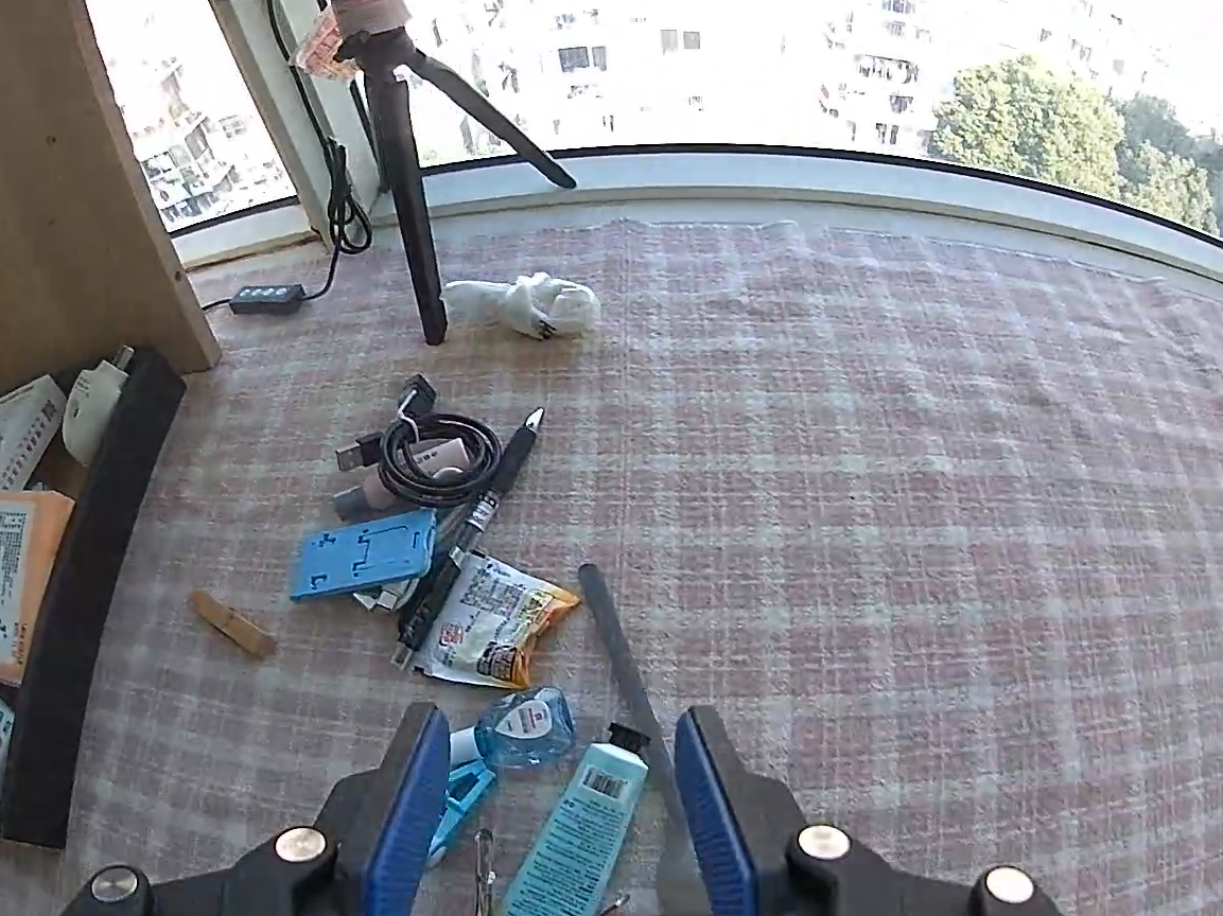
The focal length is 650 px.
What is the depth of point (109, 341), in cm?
38.3
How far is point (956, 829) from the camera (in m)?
0.217
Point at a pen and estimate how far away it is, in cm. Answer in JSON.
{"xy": [425, 606], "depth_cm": 28.9}
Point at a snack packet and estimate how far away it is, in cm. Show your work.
Location: (495, 612)
Edge pixels: (470, 683), (525, 574)
Size in pixels = sqrt((525 - 470)^2 + (683 - 574)^2) = 122 px
Actual size: about 5.5 cm
Depth = focal length * actual size / size in pixels = 650 * 5.5 / 122 = 29.3 cm
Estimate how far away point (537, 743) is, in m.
0.249
